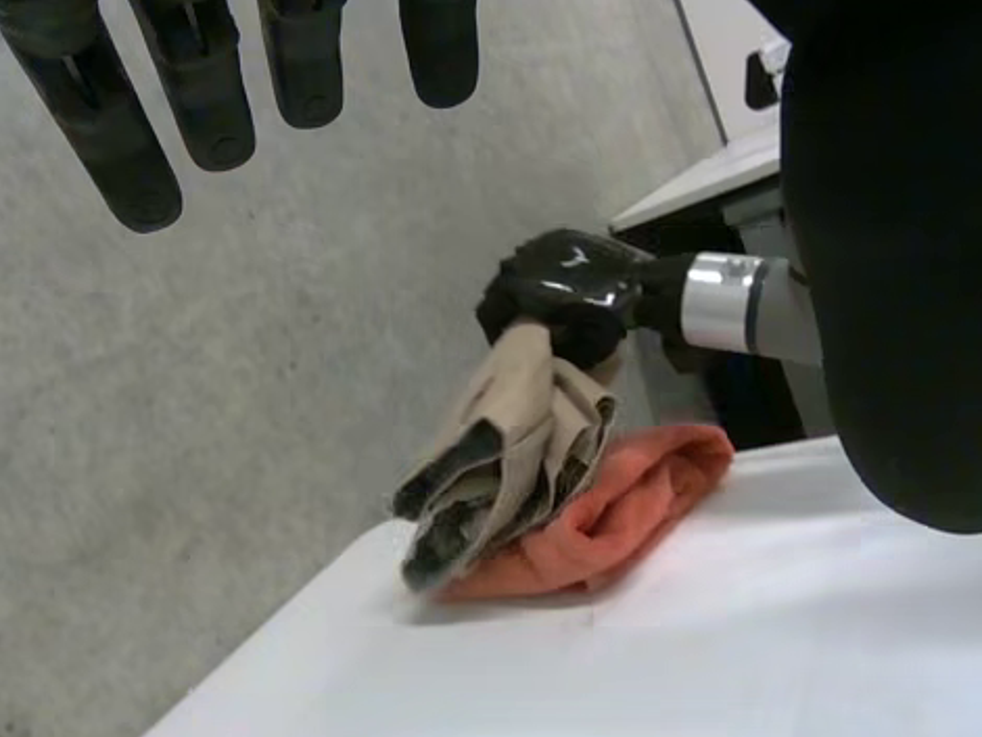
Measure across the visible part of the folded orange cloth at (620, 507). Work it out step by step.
Physical size ~ 20.9 cm
Edges: (517, 597), (714, 426)
Size in the image = sqrt((714 - 517)**2 + (597 - 426)**2) = 261 px
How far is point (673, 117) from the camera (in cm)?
224.3
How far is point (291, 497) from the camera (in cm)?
88.6
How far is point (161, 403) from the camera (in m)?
0.782
